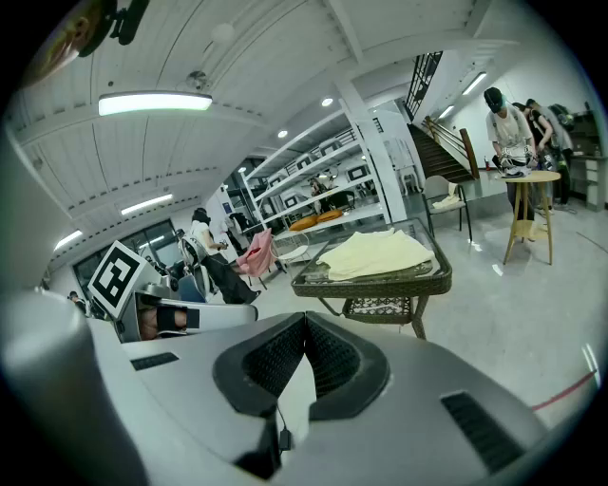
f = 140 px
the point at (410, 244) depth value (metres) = 0.51
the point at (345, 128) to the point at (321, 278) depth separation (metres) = 1.15
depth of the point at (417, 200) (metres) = 2.81
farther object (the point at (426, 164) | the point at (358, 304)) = point at (426, 164)
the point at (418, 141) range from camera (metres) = 2.86
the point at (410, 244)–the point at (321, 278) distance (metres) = 0.41
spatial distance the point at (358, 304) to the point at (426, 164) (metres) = 4.46
